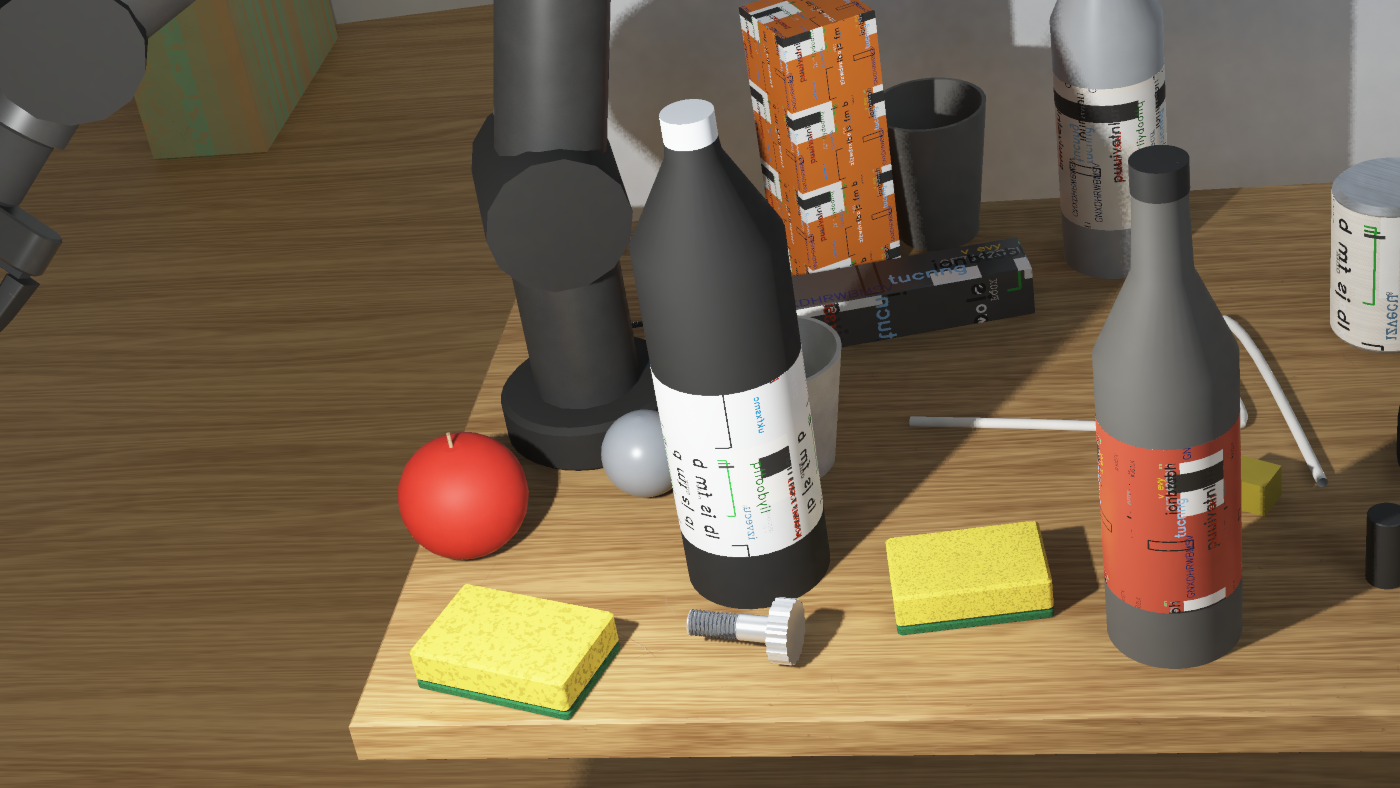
The depth of the box @ (x=822, y=129) exceeds that of the bottle @ (x=728, y=372) by 0.32 m.
As for the bolt @ (x=757, y=628) and the spot at pixel (x=1028, y=355), the farther away is the spot at pixel (x=1028, y=355).
Of the spot at pixel (x=904, y=203) and the spot at pixel (x=639, y=280), the camera is closer to the spot at pixel (x=639, y=280).
